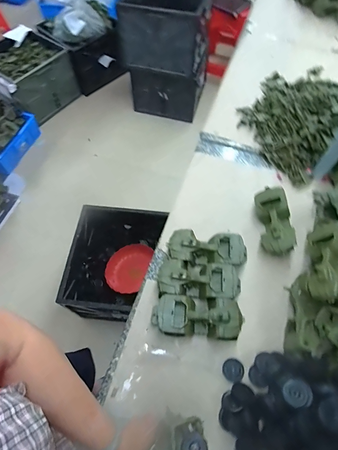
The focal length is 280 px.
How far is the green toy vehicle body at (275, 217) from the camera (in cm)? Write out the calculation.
Opposite edges: (268, 187), (280, 256)
Real size ≈ 18.1 cm
Size in pixels = √((280 − 268)² + (256 − 187)²) = 70 px
Depth = focal length × real size / size in pixels = 280 × 18.1 / 70 = 72.4 cm
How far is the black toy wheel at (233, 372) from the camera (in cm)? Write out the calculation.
Opposite edges: (233, 358), (233, 383)
Real size ≈ 5.4 cm
Size in pixels = 383 − 358 = 25 px
Depth = focal length × real size / size in pixels = 280 × 5.4 / 25 = 60.5 cm
